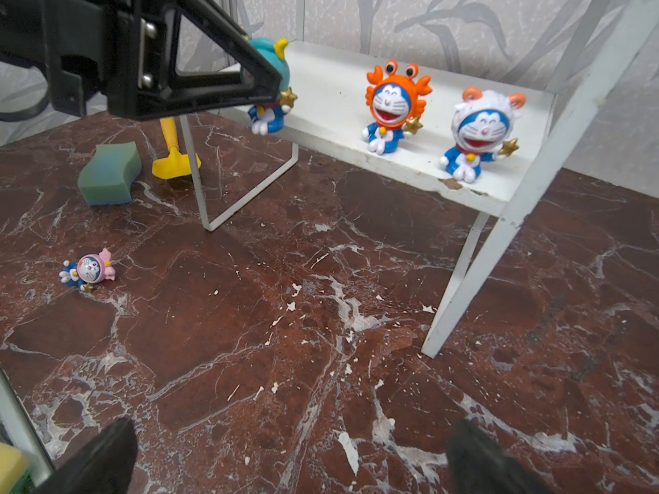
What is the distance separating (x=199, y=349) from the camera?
28.3 cm

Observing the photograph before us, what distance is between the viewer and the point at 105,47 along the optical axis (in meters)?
0.123

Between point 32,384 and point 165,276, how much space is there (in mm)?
144

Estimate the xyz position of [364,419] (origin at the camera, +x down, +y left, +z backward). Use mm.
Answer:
(132, -27, -262)

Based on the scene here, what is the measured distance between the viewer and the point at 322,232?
1.346 ft

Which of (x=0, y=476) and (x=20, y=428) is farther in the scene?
(x=20, y=428)

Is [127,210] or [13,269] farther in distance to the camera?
[127,210]

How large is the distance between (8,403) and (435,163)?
377mm

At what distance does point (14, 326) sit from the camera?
0.273m

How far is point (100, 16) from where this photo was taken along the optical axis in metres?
0.116

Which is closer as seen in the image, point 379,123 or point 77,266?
point 379,123

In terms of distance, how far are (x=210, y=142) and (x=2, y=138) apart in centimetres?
40.6

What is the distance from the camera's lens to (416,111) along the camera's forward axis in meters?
0.208

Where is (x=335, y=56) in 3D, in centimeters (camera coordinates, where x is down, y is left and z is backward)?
(-20.5, -0.5, -37.2)

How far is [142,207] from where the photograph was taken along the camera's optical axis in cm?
41.0

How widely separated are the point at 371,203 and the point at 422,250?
0.328 ft

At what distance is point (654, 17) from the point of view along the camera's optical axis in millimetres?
136

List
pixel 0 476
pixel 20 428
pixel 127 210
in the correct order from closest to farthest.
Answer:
pixel 0 476, pixel 20 428, pixel 127 210

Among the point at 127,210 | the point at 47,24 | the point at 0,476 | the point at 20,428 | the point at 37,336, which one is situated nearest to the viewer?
the point at 47,24

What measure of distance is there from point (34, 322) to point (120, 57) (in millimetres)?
291

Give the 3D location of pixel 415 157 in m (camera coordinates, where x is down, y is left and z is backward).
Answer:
(-0.056, -0.056, -0.225)

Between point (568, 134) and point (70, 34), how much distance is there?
0.731 ft

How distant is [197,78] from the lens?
0.601 ft
